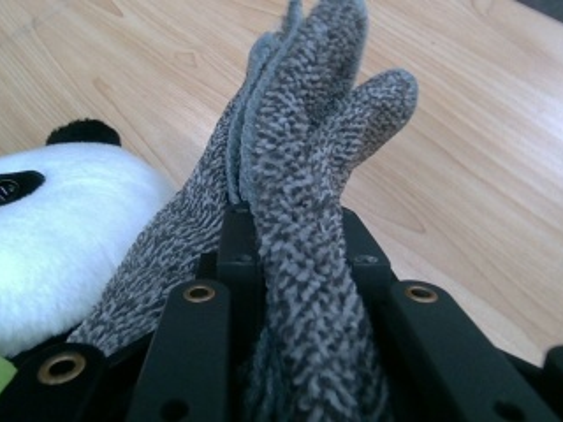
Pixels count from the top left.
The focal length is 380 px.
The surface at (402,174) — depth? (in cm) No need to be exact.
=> ~24 cm
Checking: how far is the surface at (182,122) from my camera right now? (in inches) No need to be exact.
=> ~10 in
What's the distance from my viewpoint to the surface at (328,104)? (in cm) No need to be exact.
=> ~10 cm
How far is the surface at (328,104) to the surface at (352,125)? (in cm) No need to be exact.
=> ~1 cm
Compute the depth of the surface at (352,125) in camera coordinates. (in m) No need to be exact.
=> ~0.10 m
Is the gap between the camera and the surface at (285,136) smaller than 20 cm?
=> yep
